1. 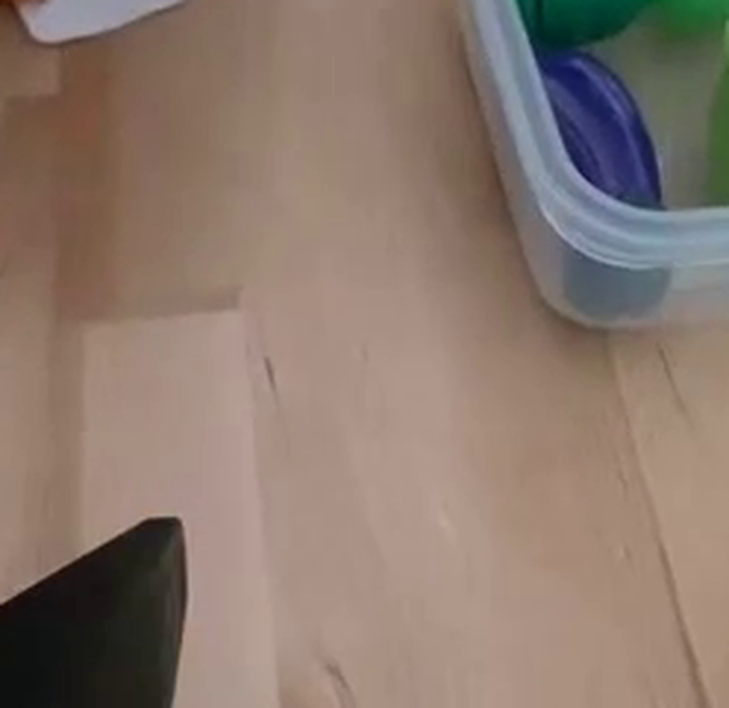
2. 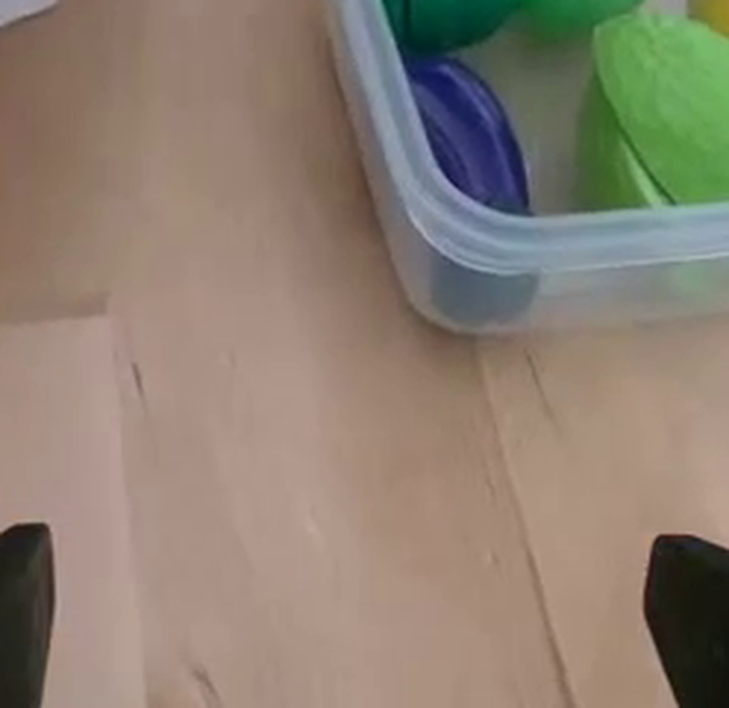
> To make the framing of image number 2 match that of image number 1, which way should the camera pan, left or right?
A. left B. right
A. left
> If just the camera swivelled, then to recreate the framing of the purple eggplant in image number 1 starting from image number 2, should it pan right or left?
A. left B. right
A. left
